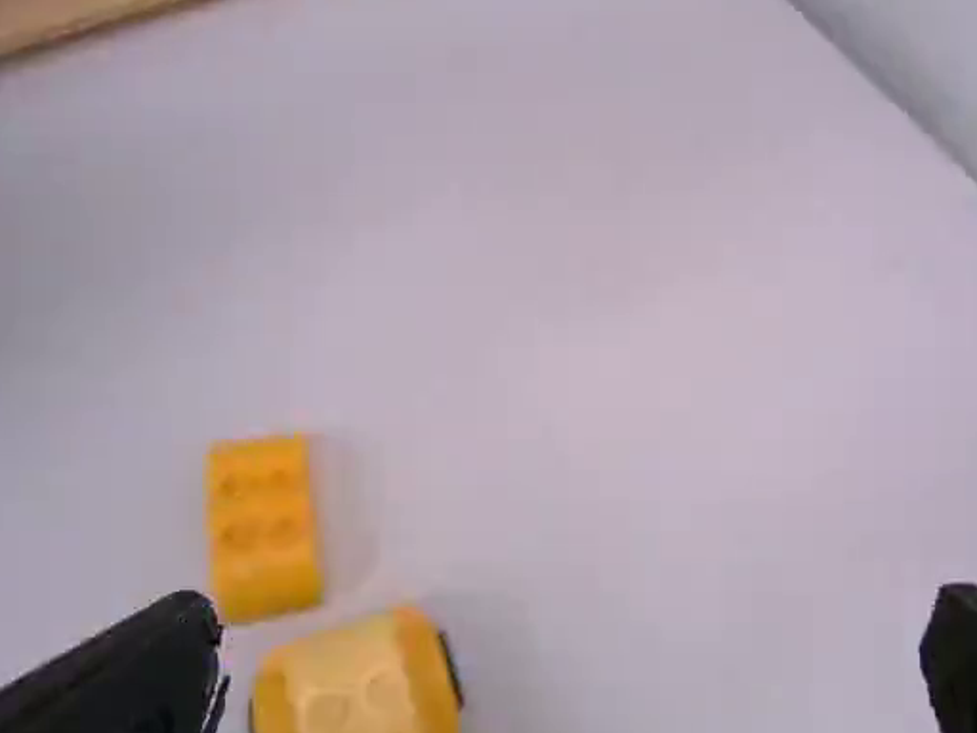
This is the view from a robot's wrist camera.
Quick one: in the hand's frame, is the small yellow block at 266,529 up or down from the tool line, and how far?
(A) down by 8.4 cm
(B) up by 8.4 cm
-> A
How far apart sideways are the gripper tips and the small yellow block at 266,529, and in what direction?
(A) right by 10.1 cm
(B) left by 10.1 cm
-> B
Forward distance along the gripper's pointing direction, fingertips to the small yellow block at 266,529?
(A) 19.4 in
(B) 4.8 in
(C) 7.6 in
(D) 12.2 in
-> B
